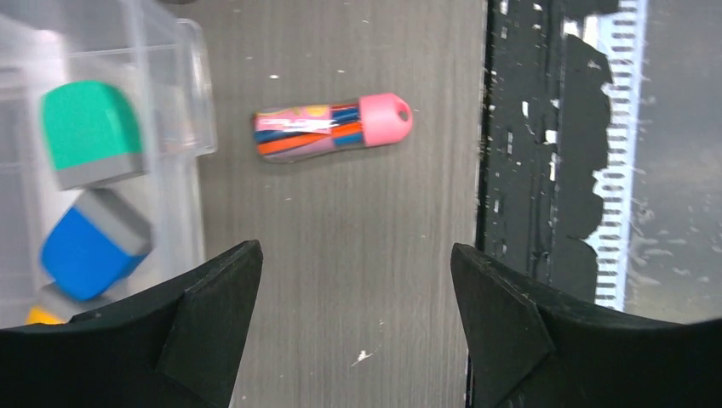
- In this picture, how far from the camera is the point at x=385, y=212 (cm)?
- It's about 34.3 cm away.
- What's the z-distance of the point at x=337, y=280 from the camera (cm)?
- About 35.0 cm from the camera.
- Need depth of the point at x=287, y=136 from the camera. Answer in cm.
- It's roughly 30.3 cm from the lens.
- At what distance from the camera does the point at x=571, y=165 appear (cm)?
- Roughly 32.6 cm from the viewpoint.
- How far off is the point at x=449, y=316 from whoever took this picture (cm)?
- Roughly 34.5 cm from the viewpoint.
- Give the depth of the point at x=209, y=16 relative to the camera. Answer in cm.
- Maybe 34.2 cm.
- I'd like to know the distance between the point at x=287, y=136 and the point at x=533, y=160. Answer in cm.
- About 21.8 cm.
- Where along the depth axis is the point at x=533, y=160, counting from the camera (cm)?
- The point at x=533, y=160 sits about 33.0 cm away.
